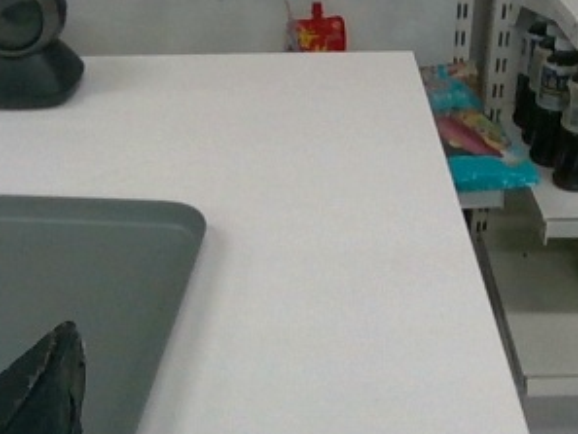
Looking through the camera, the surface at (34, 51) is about 0.725 m away.
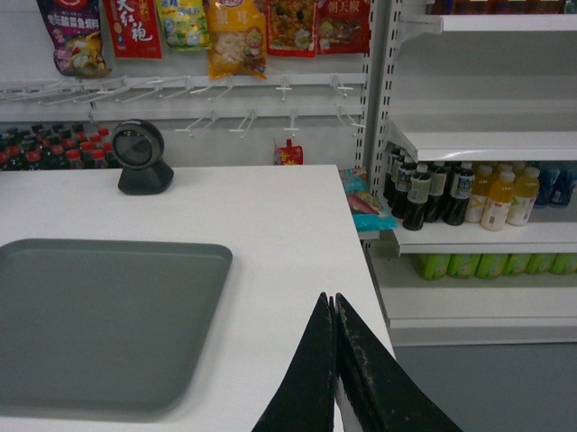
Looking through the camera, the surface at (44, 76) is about 1.102 m away.
